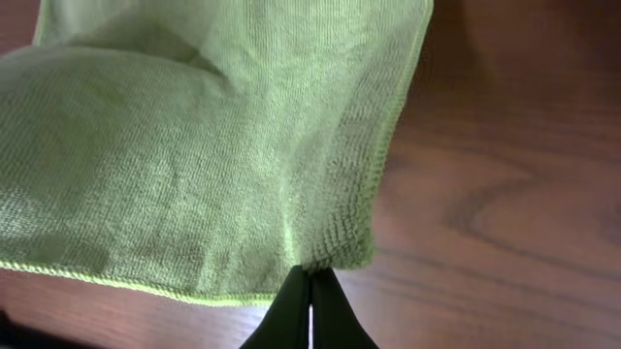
- the spot at pixel <362, 279> camera depth: 22 cm
- lens-to-spot at pixel <589, 269> distance: 20 cm
- cloth in view: Yep
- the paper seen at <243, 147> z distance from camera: Not found
